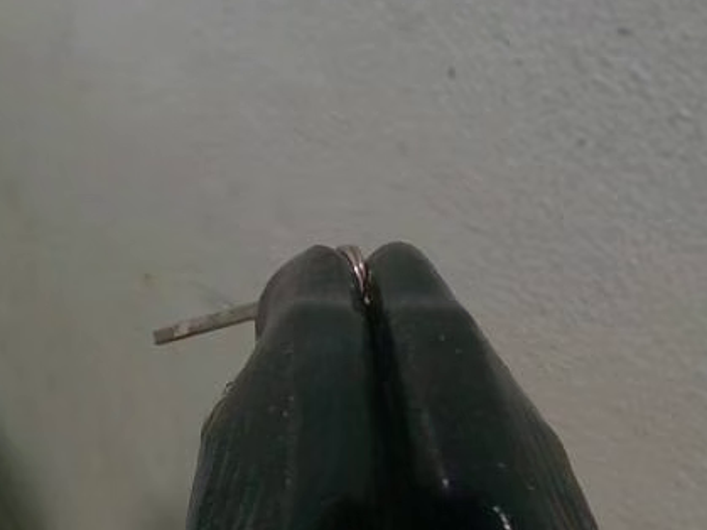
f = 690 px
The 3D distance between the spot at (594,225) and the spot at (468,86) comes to 0.054 meters.
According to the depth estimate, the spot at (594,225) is 0.192 meters from the camera.
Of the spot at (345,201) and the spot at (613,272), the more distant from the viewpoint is the spot at (345,201).
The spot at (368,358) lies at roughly 0.073 meters from the camera.
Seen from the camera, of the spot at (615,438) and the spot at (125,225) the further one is the spot at (125,225).
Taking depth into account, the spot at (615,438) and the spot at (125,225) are 0.291 meters apart.
